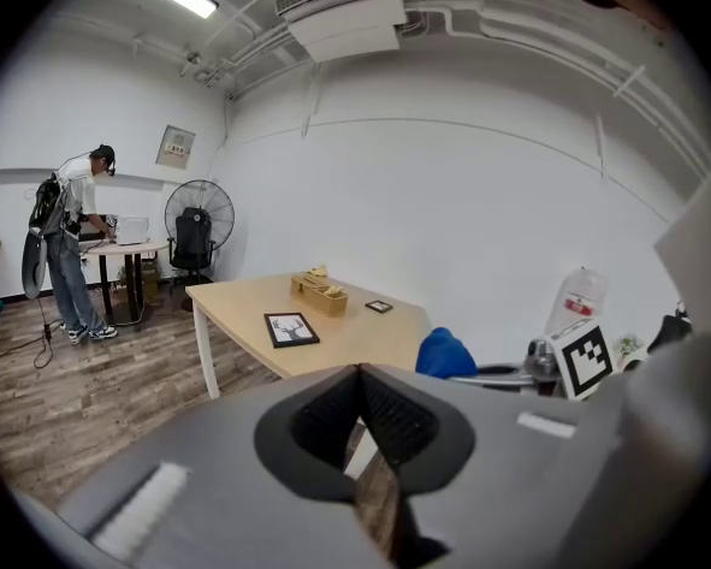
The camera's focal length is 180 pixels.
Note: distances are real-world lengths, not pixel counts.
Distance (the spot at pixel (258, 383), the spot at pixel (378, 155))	1.90 metres
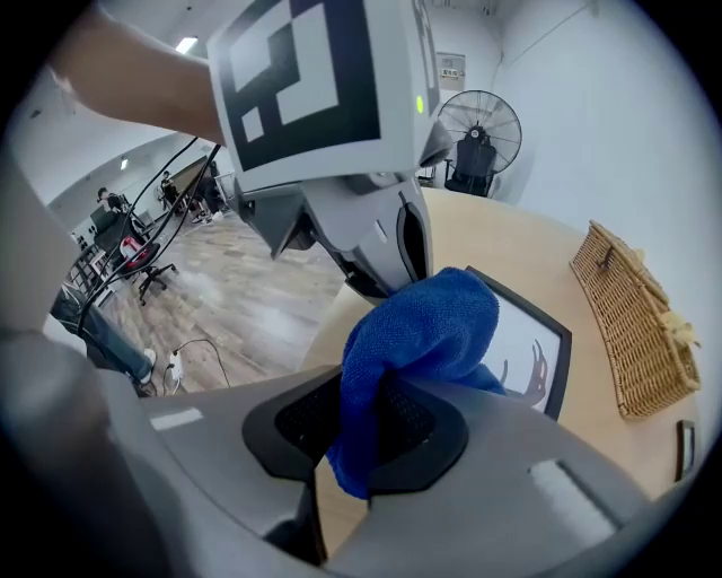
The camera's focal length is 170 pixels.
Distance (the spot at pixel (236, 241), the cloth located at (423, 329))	2.61 metres
